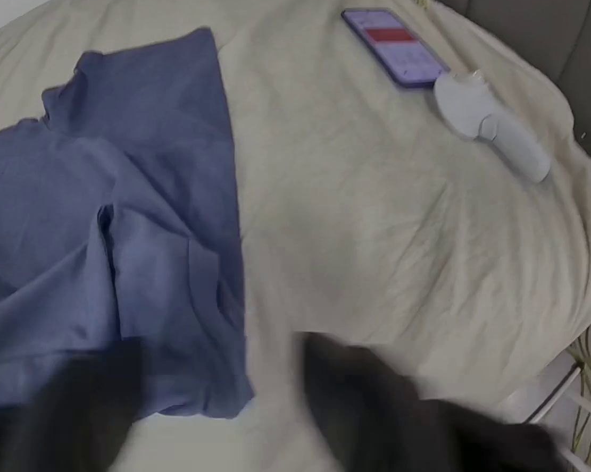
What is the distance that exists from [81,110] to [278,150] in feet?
0.692

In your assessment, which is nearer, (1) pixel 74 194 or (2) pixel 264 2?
(1) pixel 74 194

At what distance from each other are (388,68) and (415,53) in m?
0.055

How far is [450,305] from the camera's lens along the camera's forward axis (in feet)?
0.593

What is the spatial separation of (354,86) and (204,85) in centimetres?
14.6

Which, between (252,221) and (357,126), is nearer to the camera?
(252,221)

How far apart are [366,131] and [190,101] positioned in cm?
15.9

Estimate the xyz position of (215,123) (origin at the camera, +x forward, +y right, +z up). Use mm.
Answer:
(236, -65, 95)

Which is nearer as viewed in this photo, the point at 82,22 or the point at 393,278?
the point at 393,278

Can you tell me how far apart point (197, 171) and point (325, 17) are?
0.925ft

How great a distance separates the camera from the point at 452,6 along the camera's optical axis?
0.318 meters

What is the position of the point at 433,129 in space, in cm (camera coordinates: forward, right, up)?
(25.0, 13.0, 9.1)

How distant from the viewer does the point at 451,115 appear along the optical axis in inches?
9.72

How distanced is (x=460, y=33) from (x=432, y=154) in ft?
0.712

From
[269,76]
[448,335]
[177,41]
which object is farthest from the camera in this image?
[177,41]

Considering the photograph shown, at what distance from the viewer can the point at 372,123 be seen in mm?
248

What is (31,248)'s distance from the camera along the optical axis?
17.3cm

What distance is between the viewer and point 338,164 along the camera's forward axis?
8.91 inches

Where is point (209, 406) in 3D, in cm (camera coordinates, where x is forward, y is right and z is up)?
(14.4, -4.1, -9.4)

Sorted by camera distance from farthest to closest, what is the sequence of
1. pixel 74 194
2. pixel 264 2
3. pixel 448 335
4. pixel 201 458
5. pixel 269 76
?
pixel 264 2 > pixel 269 76 > pixel 74 194 > pixel 448 335 > pixel 201 458

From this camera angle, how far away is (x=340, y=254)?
19.5 cm

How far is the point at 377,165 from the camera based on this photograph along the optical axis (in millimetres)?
228

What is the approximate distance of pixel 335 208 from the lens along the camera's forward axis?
0.209 meters
